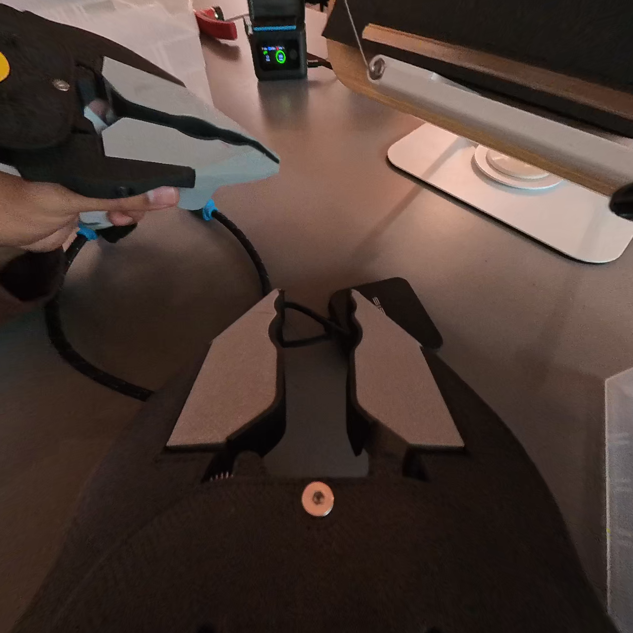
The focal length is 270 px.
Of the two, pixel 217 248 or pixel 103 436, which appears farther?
pixel 217 248

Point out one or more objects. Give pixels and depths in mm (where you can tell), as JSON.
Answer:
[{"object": "thin black cord", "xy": [308, 313]}, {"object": "lit screen", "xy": [277, 56], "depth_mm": 363}, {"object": "thick black braided cable", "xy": [250, 246]}]

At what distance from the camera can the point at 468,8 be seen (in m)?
0.151

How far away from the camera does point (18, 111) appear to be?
0.375 feet

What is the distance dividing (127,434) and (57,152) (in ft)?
0.455

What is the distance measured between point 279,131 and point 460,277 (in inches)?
10.74

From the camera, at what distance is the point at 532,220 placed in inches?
9.15

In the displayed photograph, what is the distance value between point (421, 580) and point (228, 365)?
67 mm

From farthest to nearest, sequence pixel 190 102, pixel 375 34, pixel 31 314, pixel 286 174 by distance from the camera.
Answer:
pixel 286 174, pixel 31 314, pixel 375 34, pixel 190 102

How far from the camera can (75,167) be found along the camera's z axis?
12.3 centimetres

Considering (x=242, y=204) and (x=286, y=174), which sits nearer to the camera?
(x=242, y=204)

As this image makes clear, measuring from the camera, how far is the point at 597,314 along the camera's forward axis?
0.625 ft

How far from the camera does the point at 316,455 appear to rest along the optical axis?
15.1cm

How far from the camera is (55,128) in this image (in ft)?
0.391

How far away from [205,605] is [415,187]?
0.306 metres

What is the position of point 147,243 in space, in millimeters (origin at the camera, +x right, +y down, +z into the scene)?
(-150, -65, 235)

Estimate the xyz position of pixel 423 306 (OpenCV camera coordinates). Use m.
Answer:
(0.073, -0.007, 0.182)

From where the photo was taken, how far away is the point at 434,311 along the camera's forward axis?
0.641 feet
